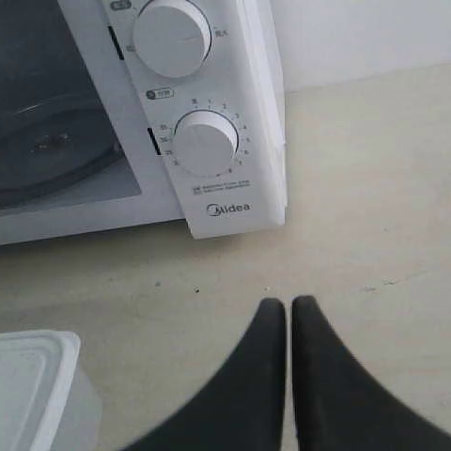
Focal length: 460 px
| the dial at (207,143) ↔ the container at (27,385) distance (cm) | 17.7 |
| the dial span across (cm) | 4.3 |
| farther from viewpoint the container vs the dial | dial |
